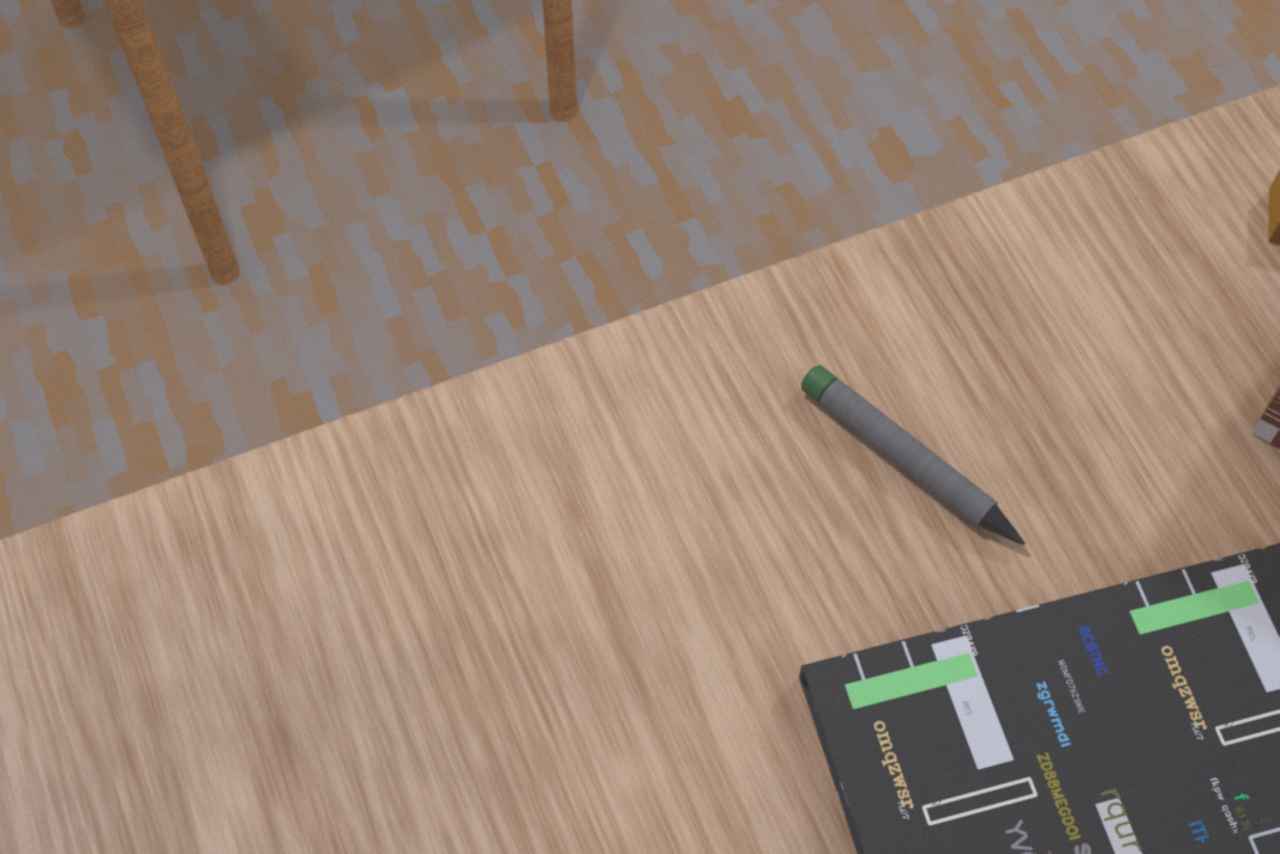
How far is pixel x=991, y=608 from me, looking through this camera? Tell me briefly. Roughly 52.6 centimetres from the viewpoint.
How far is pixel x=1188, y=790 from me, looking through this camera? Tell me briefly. Roughly 48.7 centimetres from the viewpoint.
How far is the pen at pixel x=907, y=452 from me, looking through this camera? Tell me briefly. Roughly 54.1 centimetres from the viewpoint.
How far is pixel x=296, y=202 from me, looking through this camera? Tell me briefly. Roughly 172.6 centimetres from the viewpoint.
